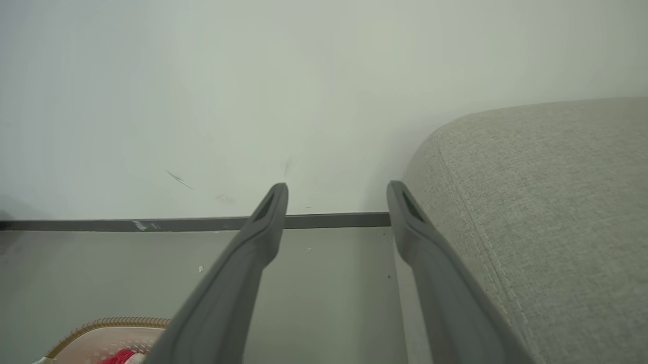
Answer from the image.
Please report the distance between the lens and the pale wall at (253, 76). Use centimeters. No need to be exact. 38 centimeters.
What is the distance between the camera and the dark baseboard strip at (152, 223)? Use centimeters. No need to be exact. 66 centimeters.
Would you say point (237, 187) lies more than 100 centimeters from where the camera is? No.
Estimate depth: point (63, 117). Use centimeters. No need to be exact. 47 centimeters.
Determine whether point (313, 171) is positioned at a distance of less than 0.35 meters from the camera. No.
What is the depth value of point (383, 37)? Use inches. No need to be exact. 13 inches.
